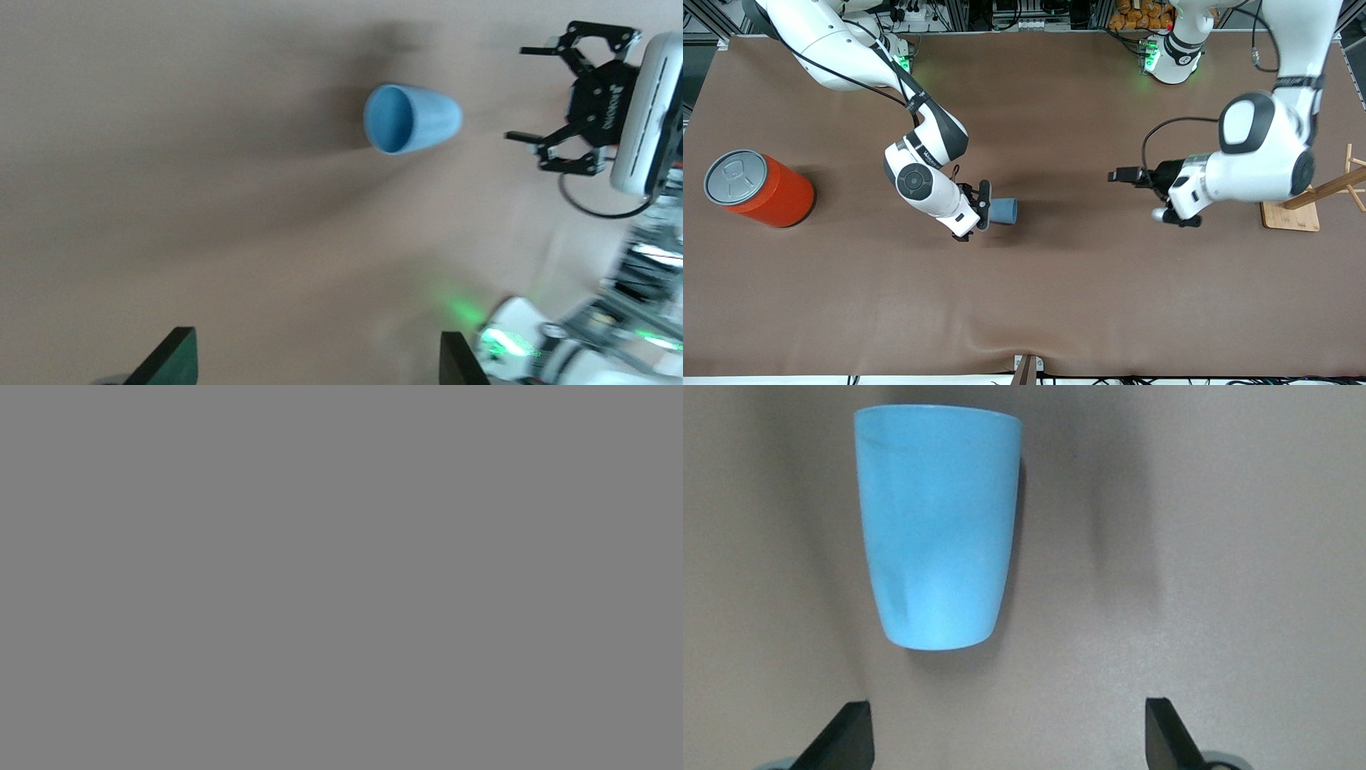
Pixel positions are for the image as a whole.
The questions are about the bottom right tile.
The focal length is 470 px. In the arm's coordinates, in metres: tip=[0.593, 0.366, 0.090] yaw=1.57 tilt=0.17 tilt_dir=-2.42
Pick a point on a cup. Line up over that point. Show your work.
Cup: pixel (937, 536)
Spot straight below the gripper: (1038, 649)
Error right in the picture ≈ -0.036 m
Error up in the picture ≈ 0.062 m
Picture right, in the arm's axes = (cos(yaw), sin(yaw)) = (cos(1.57), sin(1.57)) = (0.001, 1.000)
Picture up, in the arm's axes = (-sin(yaw), cos(yaw)) = (-1.000, 0.001)
Move = error right × picture right + error up × picture up = -0.036 × (0.001, 1.000) + 0.062 × (-1.000, 0.001) = (-0.062, -0.036) m
Target = tip + move = (0.593, 0.366) + (-0.062, -0.036) = (0.531, 0.330) m
Distance to move = √((-0.062)² + (-0.036)²) = 0.072 m
Lined up to begin with (within 0.02 m)? 0.072 ≥ 0.02, so no
